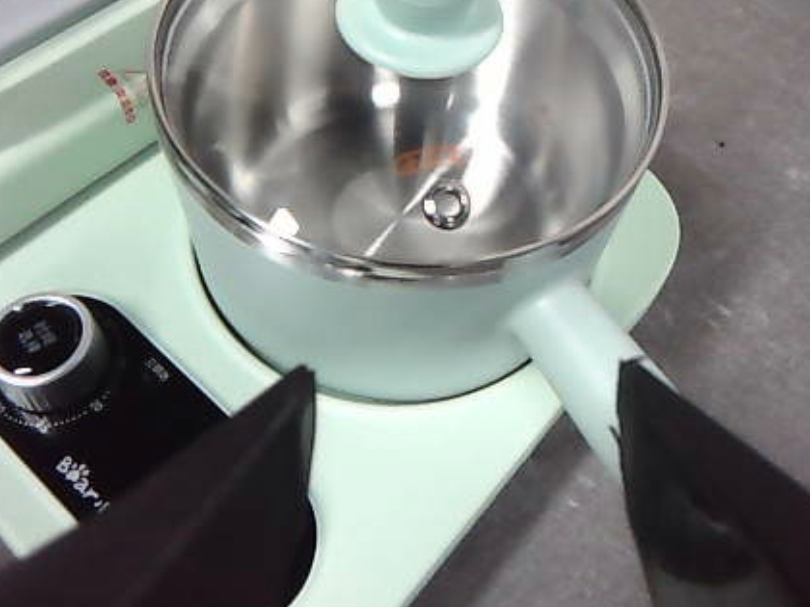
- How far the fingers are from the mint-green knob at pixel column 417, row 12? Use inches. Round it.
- The mint-green knob at pixel column 417, row 12 is 6 inches away.
